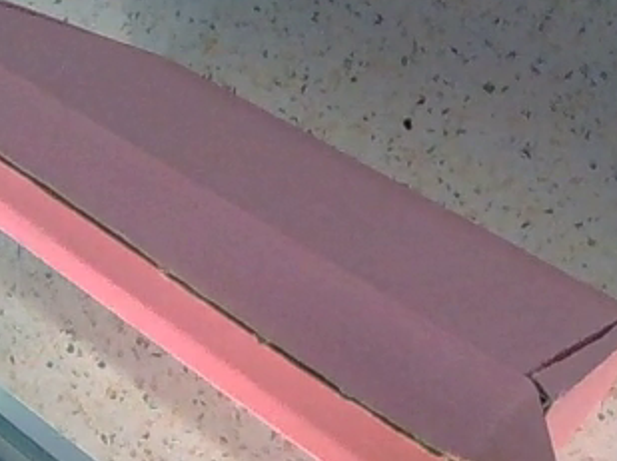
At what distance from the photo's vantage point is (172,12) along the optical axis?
0.996ft

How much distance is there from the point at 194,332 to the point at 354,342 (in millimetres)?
20

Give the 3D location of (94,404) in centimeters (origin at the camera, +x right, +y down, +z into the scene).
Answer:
(-8.1, 6.7, 31.5)

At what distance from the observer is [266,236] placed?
0.387ft

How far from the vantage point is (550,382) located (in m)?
0.109

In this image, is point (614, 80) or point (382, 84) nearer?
point (614, 80)

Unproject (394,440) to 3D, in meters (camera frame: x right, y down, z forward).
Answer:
(0.009, 0.023, 0.085)

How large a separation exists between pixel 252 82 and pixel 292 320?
19.7 cm

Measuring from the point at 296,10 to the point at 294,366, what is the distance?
20.7 cm

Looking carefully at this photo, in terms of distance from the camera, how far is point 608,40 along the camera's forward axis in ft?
0.733

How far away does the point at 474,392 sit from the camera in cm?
9.6

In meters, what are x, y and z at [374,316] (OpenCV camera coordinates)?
(0.009, 0.012, 0.106)

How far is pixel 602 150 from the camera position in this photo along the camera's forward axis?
223 millimetres

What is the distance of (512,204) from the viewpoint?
0.775ft

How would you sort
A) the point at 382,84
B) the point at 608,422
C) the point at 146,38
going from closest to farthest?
1. the point at 608,422
2. the point at 382,84
3. the point at 146,38

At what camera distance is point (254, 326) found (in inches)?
3.78

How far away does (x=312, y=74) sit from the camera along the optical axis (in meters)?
0.273

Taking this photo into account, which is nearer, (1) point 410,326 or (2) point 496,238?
(1) point 410,326

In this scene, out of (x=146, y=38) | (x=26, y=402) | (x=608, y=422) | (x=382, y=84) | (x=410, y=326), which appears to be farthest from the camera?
(x=26, y=402)

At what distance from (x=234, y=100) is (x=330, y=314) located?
0.173m

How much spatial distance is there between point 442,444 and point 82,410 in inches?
10.17

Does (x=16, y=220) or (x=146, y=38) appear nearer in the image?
(x=16, y=220)

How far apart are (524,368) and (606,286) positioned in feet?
0.414
